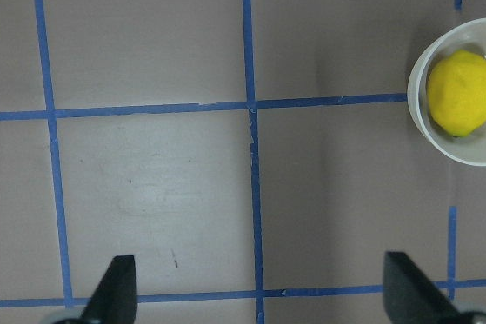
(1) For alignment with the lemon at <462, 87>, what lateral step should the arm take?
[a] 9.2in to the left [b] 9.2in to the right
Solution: [b] 9.2in to the right
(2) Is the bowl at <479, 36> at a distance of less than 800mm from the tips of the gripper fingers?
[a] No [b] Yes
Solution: [b] Yes
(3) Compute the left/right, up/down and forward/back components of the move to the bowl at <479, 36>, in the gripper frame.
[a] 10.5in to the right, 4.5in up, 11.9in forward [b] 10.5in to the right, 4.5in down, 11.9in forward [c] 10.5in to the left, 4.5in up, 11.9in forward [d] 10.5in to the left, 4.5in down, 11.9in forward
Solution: [a] 10.5in to the right, 4.5in up, 11.9in forward
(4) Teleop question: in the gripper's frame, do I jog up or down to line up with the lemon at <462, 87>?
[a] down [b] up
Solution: [b] up
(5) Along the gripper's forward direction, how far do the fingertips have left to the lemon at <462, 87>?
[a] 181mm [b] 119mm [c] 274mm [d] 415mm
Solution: [c] 274mm
